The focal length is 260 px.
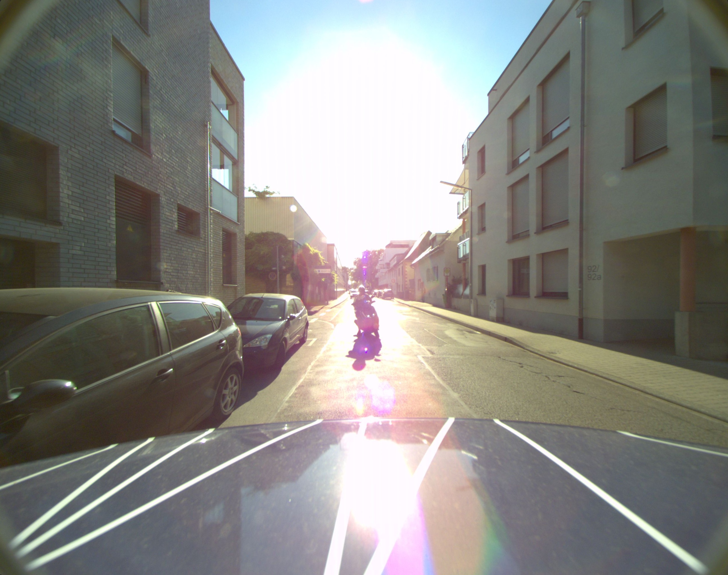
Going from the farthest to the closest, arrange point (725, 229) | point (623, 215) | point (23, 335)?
point (623, 215)
point (725, 229)
point (23, 335)

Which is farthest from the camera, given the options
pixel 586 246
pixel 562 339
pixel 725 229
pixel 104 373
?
pixel 562 339

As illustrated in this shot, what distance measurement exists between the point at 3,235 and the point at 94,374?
4081 millimetres

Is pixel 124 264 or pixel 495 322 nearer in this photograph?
pixel 124 264

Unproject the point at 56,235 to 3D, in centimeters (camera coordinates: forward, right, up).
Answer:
(430, -519, 92)

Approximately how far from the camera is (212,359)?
2857 millimetres

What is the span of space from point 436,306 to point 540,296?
42.5 feet

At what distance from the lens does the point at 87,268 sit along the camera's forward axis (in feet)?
15.7

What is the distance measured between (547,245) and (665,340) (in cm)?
384

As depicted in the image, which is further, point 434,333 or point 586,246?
point 434,333

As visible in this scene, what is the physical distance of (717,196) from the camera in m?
5.00

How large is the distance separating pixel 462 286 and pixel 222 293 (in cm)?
1476

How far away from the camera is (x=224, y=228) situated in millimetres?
10060

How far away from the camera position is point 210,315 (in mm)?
3247

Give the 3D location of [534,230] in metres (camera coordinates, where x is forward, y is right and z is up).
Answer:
(9.32, 6.16, 2.17)

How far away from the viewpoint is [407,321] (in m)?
14.7

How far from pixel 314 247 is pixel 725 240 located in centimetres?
2689

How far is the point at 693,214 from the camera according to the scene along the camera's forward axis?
4.99m

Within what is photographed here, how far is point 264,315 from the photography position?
7599 millimetres

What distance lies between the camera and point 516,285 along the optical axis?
1094 cm

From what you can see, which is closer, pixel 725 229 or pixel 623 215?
pixel 725 229

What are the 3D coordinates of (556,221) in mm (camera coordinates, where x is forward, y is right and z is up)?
(8533, 6389, 2300)

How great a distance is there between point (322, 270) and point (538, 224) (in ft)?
60.4
